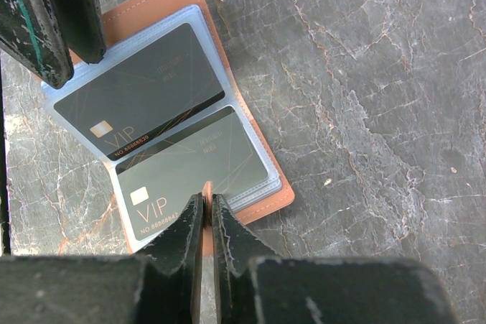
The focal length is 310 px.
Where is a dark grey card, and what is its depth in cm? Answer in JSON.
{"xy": [160, 85], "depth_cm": 17.4}
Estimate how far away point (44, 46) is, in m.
0.12
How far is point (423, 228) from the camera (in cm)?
18.8
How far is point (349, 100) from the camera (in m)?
0.20
